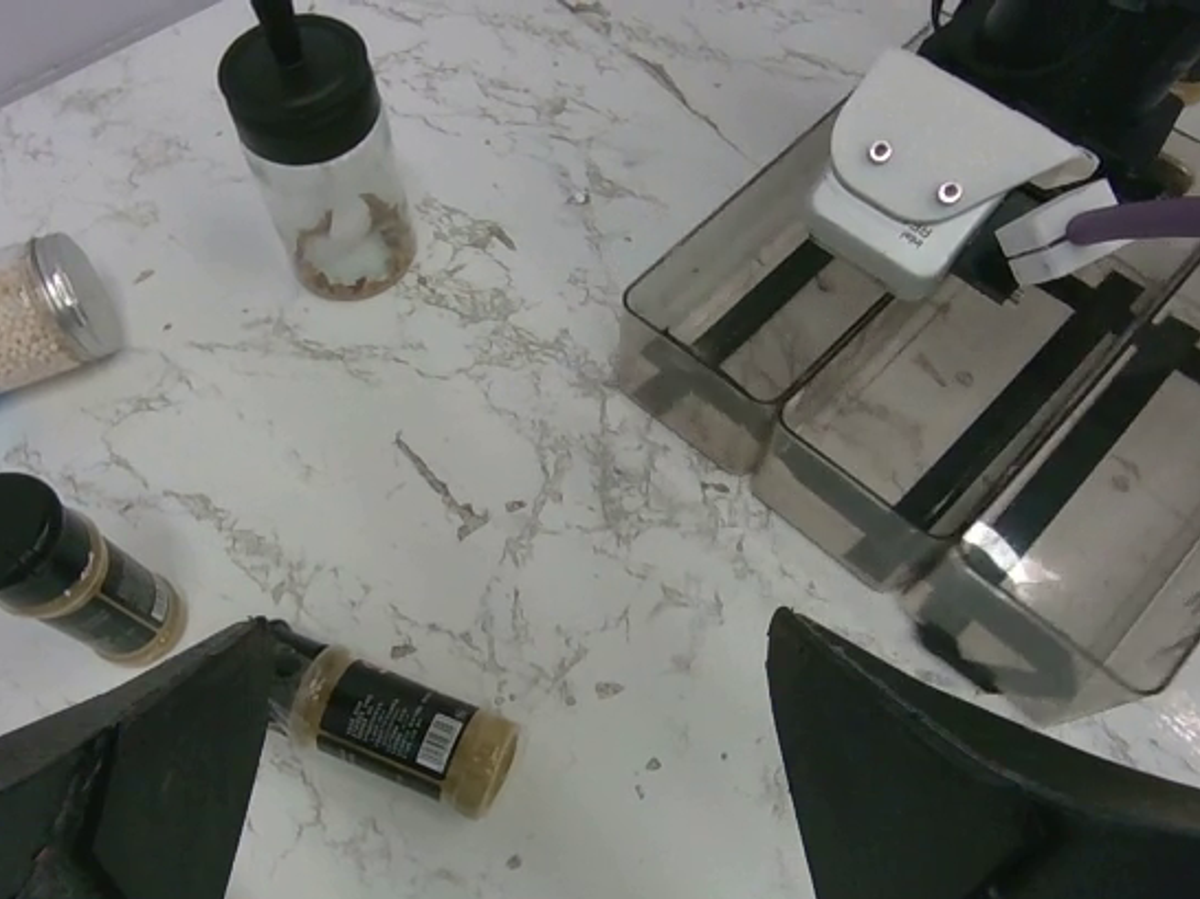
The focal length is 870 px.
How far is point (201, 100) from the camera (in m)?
0.50
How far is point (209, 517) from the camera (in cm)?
38.6
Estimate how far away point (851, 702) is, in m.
0.11
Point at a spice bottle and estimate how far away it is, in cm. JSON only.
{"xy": [9, 539], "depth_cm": 27.0}
